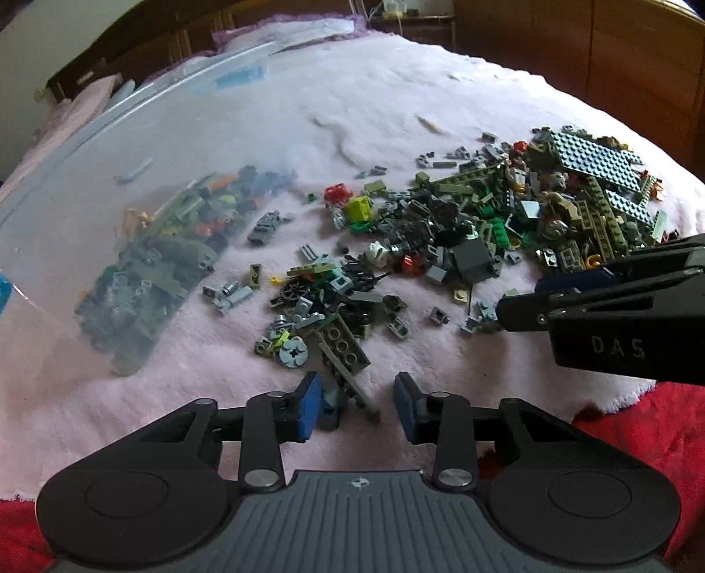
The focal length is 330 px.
Q: How far away does pixel (514, 97) sit from the point where this was shot? Answer in a sentence.
A: The camera is separated from pixel (514, 97) by 0.408 m.
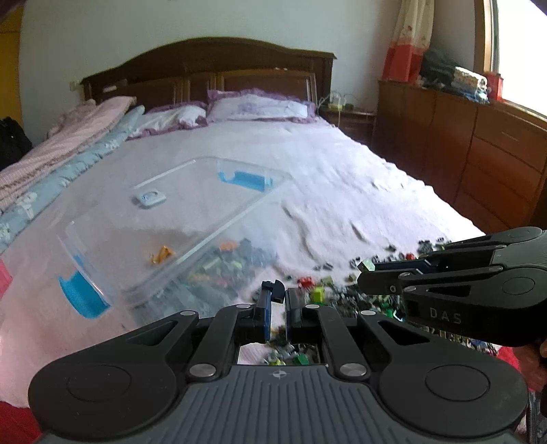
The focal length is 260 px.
Q: How far away does pixel (101, 131) sit from the point where this was shot? Answer in a sentence.
A: The camera is separated from pixel (101, 131) by 1.083 m.
